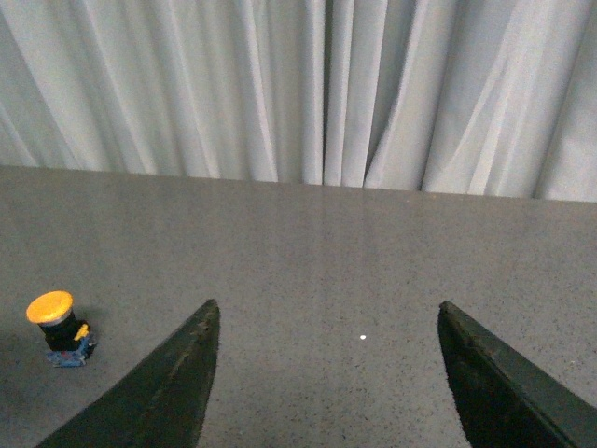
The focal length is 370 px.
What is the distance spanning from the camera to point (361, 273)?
0.472 metres

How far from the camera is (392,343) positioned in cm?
37.5

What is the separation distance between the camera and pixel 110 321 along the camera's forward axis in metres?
0.412

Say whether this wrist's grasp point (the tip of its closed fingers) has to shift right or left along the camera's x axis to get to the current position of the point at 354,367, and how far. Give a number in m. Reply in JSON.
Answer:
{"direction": "right", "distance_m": 0.046}

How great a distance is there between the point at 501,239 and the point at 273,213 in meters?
0.343

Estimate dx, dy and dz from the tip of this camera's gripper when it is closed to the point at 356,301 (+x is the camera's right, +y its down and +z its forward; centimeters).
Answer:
(5.9, 6.2, 32.7)

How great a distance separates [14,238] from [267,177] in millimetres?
418

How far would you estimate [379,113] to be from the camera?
1.955ft

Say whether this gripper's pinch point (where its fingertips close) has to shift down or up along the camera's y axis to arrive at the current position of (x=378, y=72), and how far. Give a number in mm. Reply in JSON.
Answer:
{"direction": "up", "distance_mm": 256}

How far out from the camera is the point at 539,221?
0.560m

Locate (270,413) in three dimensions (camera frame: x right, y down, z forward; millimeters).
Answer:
(-24, 159, 316)

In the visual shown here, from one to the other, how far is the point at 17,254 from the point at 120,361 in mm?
293

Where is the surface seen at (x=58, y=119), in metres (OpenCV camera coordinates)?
(-0.466, -0.212, 0.713)

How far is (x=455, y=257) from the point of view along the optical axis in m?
0.494

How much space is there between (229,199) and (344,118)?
0.794 ft

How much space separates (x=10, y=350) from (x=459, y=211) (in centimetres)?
61.4

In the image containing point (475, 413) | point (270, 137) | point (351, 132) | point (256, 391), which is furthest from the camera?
point (270, 137)

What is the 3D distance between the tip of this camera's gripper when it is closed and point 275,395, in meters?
0.264

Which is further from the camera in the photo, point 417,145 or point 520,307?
point 417,145

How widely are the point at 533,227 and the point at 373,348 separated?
348 mm

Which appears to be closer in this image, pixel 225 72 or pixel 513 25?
pixel 513 25

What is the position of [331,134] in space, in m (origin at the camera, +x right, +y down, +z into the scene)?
(0.056, -0.158, 0.630)

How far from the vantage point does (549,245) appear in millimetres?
505

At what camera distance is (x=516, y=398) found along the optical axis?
6.7 cm

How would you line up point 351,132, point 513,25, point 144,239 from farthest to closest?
point 351,132
point 144,239
point 513,25

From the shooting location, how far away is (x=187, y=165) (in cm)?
73.9
